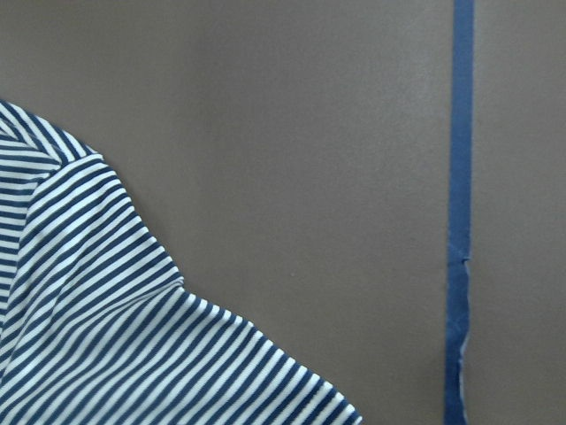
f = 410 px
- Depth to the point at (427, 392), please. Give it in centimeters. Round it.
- 18 cm
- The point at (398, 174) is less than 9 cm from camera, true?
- no
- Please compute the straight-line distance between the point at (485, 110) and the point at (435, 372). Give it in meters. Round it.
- 0.13 m
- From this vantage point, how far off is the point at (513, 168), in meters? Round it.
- 0.20 m
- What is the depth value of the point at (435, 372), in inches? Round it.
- 7 in
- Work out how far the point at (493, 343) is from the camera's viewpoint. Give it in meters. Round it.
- 0.18 m
